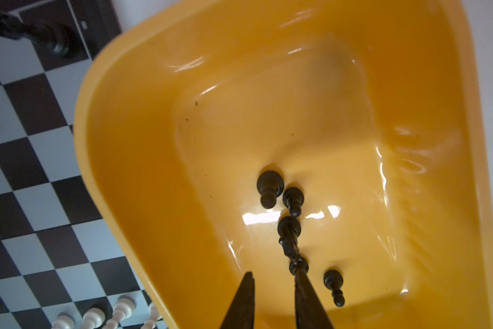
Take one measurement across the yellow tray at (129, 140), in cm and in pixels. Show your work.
Actual span ≈ 17.1 cm
Edges: (78, 164), (487, 164)
Apparent span = 487 − 78 = 409 px
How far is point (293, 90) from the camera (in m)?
0.139
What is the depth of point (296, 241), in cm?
14.6
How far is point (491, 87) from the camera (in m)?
0.135
